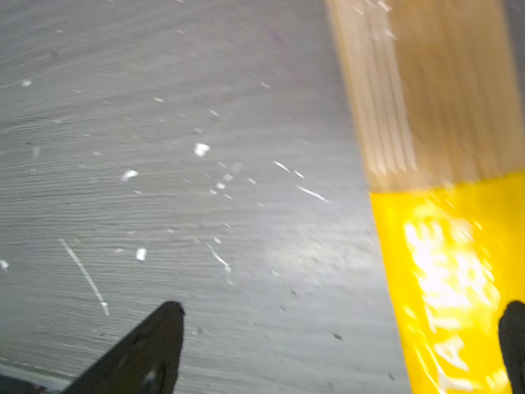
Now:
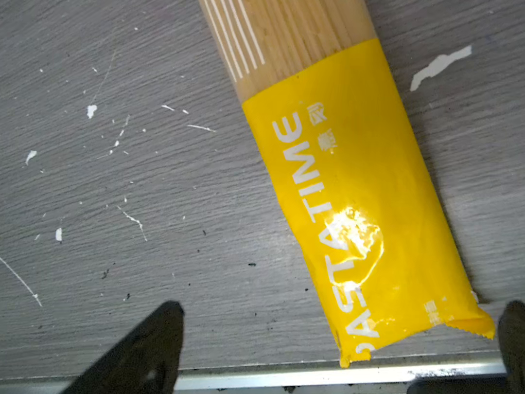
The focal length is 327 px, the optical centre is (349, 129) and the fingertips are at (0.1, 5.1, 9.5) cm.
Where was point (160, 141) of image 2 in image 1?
[267, 195]
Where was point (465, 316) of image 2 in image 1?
out of view
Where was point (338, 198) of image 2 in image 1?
[467, 319]
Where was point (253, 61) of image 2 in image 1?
[402, 162]
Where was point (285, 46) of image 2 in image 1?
[439, 157]
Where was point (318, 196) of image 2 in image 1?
[445, 310]
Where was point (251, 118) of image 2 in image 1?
[381, 212]
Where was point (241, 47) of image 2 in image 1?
[390, 146]
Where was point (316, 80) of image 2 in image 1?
[467, 200]
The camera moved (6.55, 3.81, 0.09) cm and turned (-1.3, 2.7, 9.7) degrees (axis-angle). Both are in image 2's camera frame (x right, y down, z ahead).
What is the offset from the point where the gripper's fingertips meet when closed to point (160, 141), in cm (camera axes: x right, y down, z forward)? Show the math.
Same point in image 1: (267, 195)
Lens distortion: small
Without the rotation = (267, 195) rotated by (1.3, -2.7, -9.7) degrees = (263, 202)
Parallax in x = 263 - 160 = 103 px
Pixels from centre = 263 - 349 = -86 px
Depth = (focal length * move right - pixels from centre * move ahead) / parallax = (327 * 6.55 - (-86) * 0.09) / 103 = (2141.85 - (-7.74)) / 103 = 2149.59 / 103 = 20.9 cm
Right of the camera = (x - centre x) * depth / focal length = (160 - 349) * 20.9 / 327 = -12.1 cm
Down from the camera = (y - centre y) * depth / focal length = (141 - 129) * 20.9 / 327 = 0.8 cm
From the fingertips = (right, down, depth) - fingertips = (-12.1, 0.8, 20.9) - (0.1, 5.1, 9.5) = (-12.2, -4.3, 11.4) cm
Between the fingers? no
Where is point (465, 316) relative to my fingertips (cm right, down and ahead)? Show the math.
Same point in image 1: out of view, so can't triangulate
Estimated depth ≈ 16.0 cm
Right of the camera ≈ 5.7 cm
Down from the camera ≈ 8.5 cm
From the fingertips = (right, down, depth) - fingertips = (5.7, 8.5, 16.0) - (0.1, 5.1, 9.5) = (5.6, 3.4, 6.5) cm
Between the fingers? no
